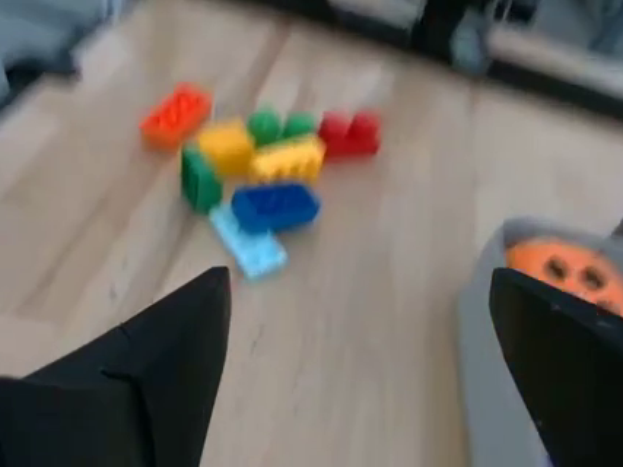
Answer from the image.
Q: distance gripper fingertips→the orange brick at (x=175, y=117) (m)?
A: around 0.340m
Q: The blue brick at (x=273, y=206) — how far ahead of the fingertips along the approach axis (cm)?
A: around 24.0cm
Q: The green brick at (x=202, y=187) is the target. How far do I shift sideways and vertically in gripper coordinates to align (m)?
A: 0.098m left, 0.054m down
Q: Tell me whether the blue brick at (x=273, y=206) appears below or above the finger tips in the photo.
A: above
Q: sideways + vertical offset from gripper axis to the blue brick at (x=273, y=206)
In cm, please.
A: 4.6cm left, 7.0cm down
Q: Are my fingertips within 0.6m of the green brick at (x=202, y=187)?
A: yes
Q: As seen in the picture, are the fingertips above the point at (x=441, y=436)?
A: yes
